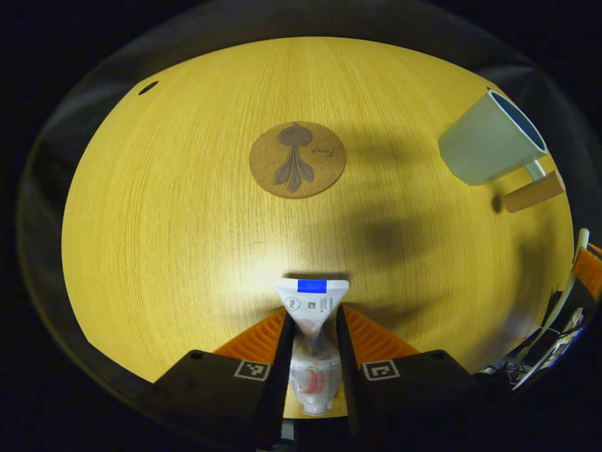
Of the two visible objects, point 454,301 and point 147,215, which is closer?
point 454,301

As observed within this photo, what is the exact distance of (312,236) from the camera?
155 mm

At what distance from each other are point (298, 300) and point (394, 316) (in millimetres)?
87

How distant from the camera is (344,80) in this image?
19.0cm

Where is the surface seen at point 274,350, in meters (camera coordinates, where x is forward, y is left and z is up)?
(0.087, 0.016, -0.075)

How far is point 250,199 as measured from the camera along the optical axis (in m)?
0.162

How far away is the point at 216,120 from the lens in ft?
0.592

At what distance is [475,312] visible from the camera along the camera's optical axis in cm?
13.2

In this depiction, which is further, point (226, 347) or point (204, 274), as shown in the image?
point (204, 274)

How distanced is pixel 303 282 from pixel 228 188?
0.109m

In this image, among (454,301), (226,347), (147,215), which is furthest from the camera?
(147,215)

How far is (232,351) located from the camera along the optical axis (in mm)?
82

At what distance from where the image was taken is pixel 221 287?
14.8 cm

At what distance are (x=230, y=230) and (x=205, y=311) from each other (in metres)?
0.083

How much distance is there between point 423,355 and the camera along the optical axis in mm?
61

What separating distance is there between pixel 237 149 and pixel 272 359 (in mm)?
189

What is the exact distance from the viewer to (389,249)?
0.151m

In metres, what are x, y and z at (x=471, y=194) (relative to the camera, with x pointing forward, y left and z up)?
(0.156, -0.182, 0.040)

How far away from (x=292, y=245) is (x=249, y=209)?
49 mm

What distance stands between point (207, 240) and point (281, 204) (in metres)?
0.071

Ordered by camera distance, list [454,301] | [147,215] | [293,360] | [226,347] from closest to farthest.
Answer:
[226,347]
[293,360]
[454,301]
[147,215]

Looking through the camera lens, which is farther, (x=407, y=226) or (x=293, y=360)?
(x=407, y=226)

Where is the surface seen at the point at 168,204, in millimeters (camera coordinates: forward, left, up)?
(163, 128, 24)
